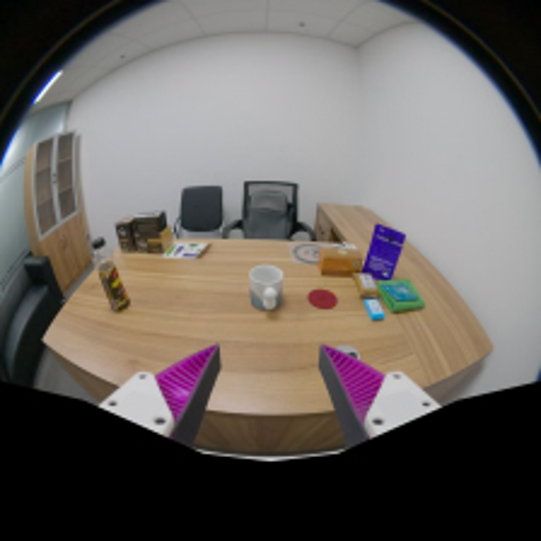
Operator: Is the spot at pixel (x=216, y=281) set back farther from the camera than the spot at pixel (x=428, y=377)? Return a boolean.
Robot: true
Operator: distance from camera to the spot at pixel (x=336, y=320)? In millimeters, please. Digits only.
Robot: 549
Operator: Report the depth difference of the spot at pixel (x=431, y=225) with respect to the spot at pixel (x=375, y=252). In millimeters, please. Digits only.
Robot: 187
